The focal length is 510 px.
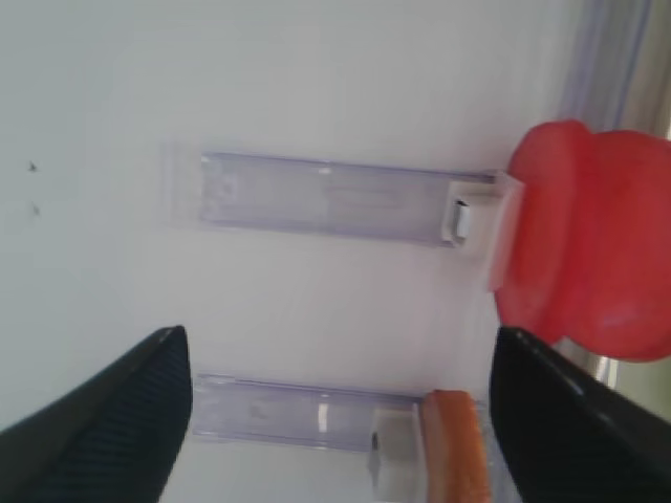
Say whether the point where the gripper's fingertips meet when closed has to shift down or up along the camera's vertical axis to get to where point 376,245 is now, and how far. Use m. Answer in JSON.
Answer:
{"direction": "up", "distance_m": 0.020}

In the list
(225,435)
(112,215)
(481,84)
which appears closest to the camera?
(481,84)

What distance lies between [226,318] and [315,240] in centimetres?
5.9

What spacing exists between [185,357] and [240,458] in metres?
0.18

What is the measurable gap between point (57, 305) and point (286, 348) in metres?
0.11

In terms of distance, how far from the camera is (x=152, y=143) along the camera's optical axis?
0.23m

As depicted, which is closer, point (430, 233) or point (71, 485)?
point (71, 485)

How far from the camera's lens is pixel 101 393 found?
3.40 inches

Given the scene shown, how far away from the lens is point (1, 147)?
23.2 cm

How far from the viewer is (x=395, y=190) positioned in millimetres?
230

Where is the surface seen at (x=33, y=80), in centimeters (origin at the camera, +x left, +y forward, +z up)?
(13.1, 22.3, 6.4)

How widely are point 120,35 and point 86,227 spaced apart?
0.09m

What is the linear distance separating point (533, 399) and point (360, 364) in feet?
0.54

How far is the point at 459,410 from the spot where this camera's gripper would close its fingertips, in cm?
10.3

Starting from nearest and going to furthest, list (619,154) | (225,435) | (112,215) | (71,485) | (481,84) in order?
(71,485)
(619,154)
(481,84)
(112,215)
(225,435)

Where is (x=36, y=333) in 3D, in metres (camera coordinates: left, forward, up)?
(0.150, 0.258, -0.052)

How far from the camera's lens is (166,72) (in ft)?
0.72

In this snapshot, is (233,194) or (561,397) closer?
(561,397)

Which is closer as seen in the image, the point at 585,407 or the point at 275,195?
the point at 585,407

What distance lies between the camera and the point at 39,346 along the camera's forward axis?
26.0 centimetres

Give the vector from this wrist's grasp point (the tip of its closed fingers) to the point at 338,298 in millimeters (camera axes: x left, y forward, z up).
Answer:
(1, 126, -5)

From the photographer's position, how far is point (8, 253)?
246mm

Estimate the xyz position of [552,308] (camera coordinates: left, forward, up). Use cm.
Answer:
(-6.5, 15.6, -2.4)

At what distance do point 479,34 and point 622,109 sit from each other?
6.8 centimetres

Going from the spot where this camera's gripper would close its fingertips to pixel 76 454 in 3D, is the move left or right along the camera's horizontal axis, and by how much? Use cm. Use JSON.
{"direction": "left", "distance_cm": 3.7}

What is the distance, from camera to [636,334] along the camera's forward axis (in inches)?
6.49

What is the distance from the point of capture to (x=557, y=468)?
8.8cm
